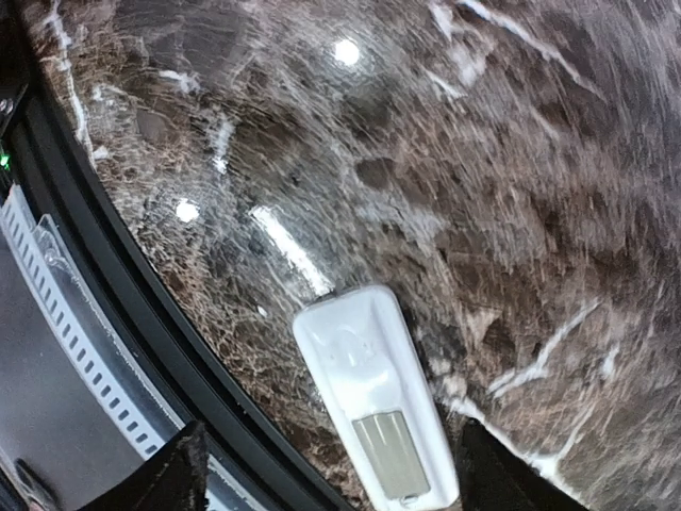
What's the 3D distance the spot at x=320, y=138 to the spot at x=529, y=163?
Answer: Approximately 9.6 centimetres.
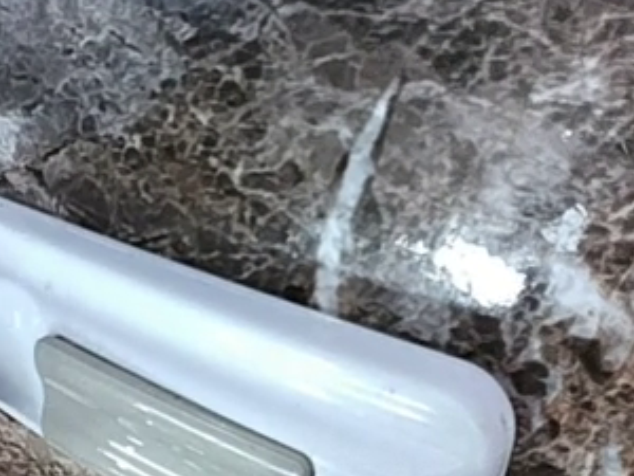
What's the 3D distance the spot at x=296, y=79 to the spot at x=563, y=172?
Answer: Approximately 4.2 centimetres.
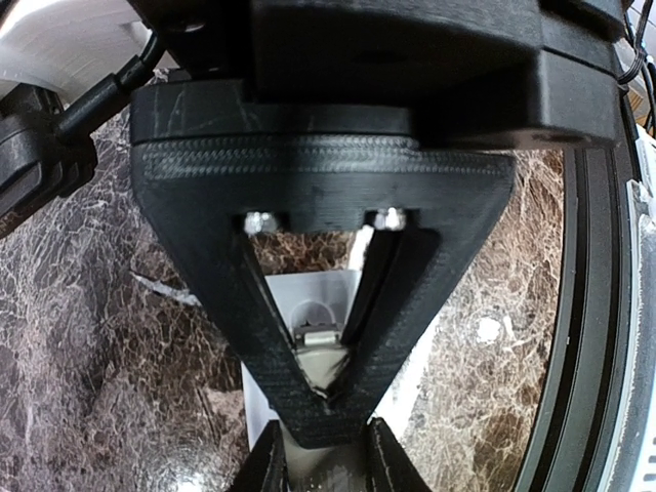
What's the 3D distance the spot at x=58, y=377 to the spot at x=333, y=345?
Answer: Approximately 12.0 centimetres.
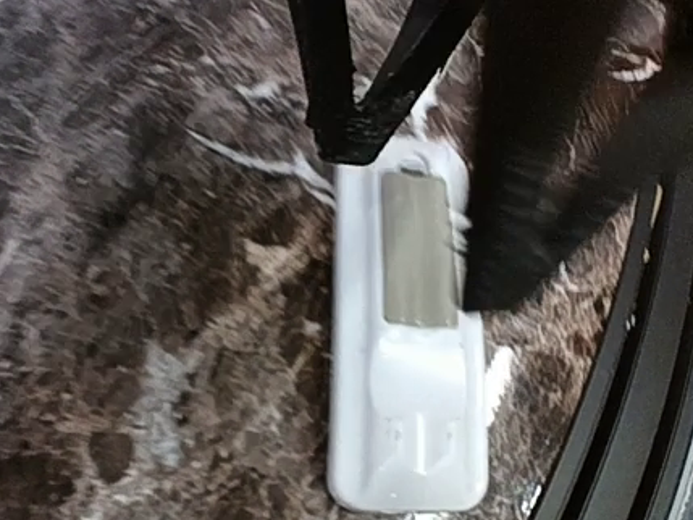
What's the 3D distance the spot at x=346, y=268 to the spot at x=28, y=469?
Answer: Approximately 12.1 centimetres.
